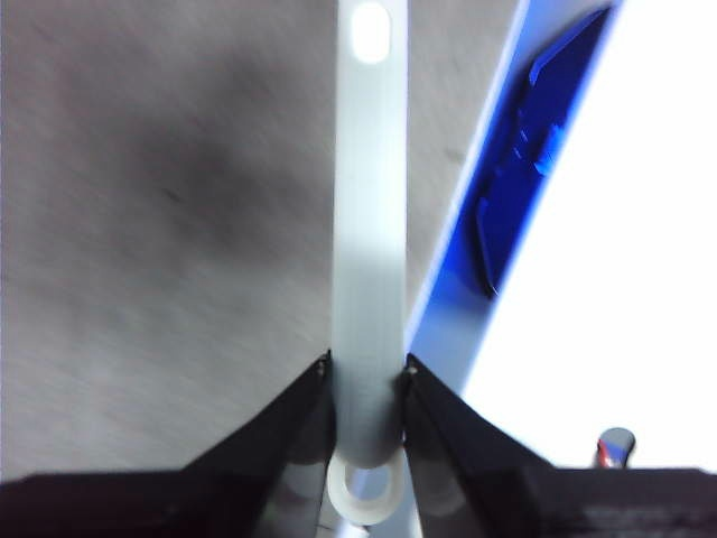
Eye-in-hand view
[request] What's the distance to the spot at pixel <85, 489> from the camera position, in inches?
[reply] The depth is 2.2 in.
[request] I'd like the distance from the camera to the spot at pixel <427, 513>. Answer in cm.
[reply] 10.5 cm from the camera.
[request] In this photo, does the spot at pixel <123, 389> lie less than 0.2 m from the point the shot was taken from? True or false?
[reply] false
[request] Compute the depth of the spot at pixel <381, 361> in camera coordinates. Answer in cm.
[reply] 11.3 cm or so.
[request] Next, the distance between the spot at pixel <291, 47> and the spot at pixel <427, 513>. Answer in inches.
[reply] Just about 9.3 in.
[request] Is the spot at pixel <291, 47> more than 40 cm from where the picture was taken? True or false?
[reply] false
